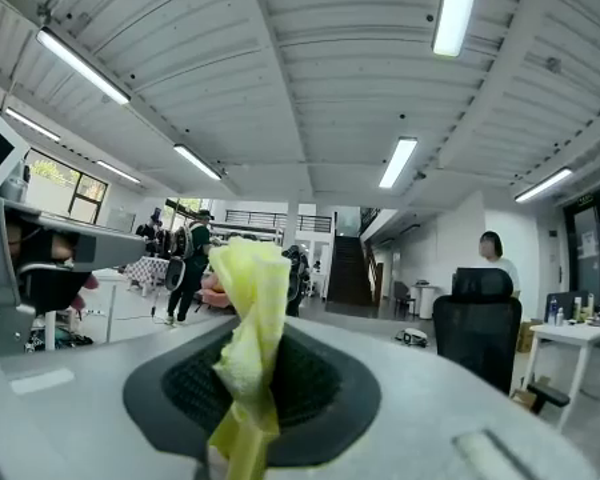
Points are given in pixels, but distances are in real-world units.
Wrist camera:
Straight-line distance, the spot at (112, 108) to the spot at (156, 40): 1.54 metres.
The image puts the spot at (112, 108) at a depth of 1.69 metres.
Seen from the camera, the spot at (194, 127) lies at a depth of 2.38 metres.
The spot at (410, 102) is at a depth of 1.76 metres.
